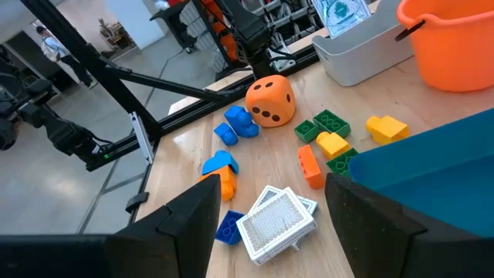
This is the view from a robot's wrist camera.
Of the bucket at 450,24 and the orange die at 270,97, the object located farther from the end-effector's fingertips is the orange die.
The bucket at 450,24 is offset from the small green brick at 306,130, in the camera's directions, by 13.5 cm right, 11.9 cm up and 15.1 cm back.
